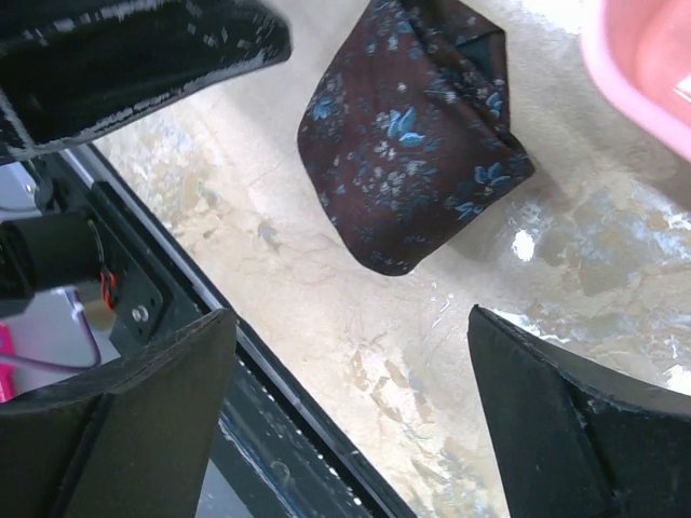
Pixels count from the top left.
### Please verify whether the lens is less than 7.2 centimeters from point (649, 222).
Nope

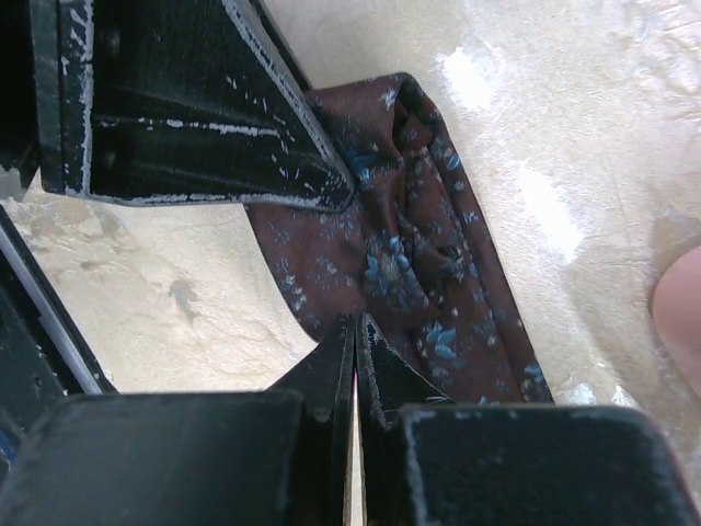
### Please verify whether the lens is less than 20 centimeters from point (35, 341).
Nope

